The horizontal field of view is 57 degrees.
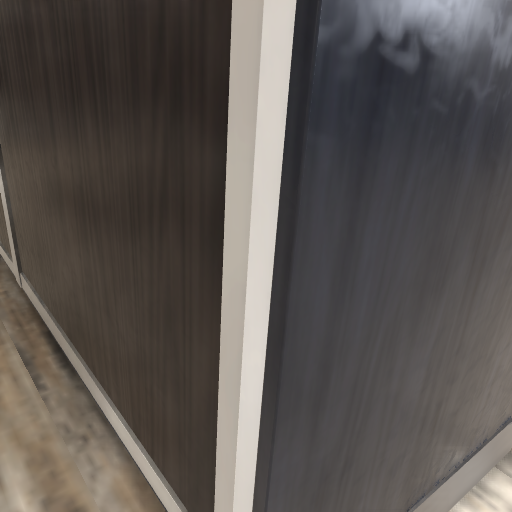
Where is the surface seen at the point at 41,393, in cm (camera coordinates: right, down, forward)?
(-43.6, 27.9, 95.2)

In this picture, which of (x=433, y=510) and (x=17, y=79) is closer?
(x=433, y=510)

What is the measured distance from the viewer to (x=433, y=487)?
0.674 m

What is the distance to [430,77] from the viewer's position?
30.7 centimetres

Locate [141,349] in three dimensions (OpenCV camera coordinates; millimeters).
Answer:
(-141, 115, 578)

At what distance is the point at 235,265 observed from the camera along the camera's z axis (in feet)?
1.155

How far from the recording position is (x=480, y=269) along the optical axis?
0.480m

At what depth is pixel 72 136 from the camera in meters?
0.603

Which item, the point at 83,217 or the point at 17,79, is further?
the point at 17,79

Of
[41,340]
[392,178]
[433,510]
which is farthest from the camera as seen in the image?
[41,340]

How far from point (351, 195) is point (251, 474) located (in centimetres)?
25.3

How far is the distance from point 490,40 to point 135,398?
1.869ft

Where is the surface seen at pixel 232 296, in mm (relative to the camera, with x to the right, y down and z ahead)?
(-18, 32, 366)

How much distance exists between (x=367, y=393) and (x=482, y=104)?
0.260 m

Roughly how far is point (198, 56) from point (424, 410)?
0.440 m

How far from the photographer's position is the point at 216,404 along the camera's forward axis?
0.448 m

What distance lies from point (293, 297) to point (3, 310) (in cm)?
113.9

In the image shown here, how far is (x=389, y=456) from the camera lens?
0.518 meters

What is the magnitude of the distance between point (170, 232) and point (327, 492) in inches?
11.48

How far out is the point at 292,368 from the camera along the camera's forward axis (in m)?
0.334

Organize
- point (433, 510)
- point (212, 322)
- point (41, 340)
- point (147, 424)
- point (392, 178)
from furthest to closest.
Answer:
point (41, 340) > point (433, 510) > point (147, 424) > point (212, 322) > point (392, 178)

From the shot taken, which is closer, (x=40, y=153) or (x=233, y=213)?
(x=233, y=213)

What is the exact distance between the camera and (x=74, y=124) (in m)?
0.587
